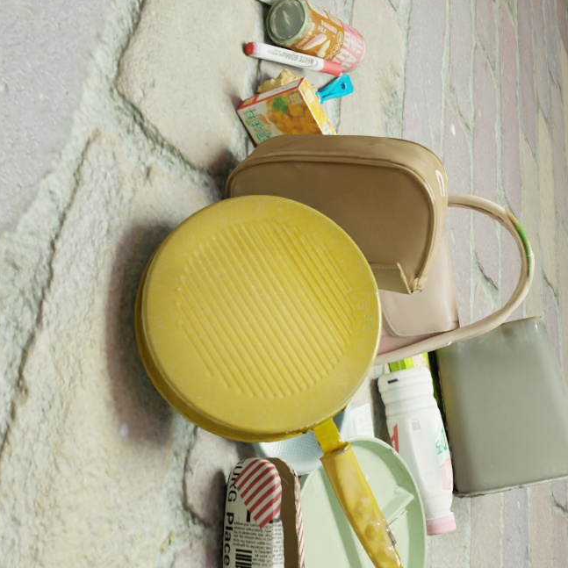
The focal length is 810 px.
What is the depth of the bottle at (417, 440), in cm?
98.7
